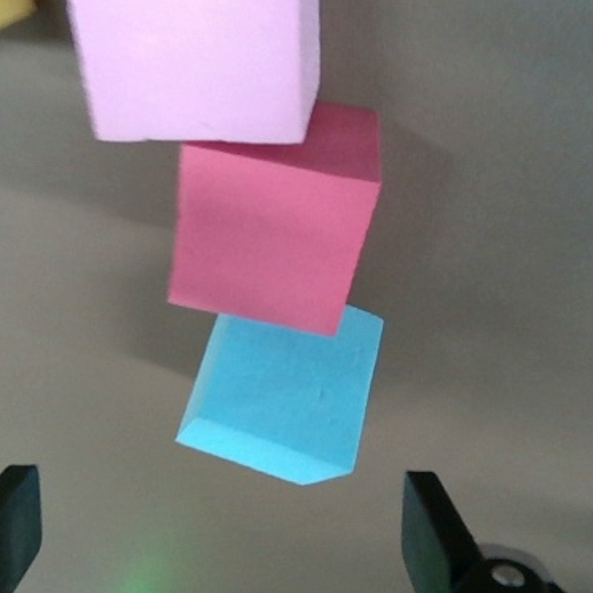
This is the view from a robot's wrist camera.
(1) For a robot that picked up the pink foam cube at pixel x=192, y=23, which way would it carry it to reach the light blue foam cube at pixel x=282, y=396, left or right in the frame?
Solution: right
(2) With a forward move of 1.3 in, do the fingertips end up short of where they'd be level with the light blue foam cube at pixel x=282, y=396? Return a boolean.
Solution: True
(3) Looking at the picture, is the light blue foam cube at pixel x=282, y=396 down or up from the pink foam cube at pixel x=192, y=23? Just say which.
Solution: down
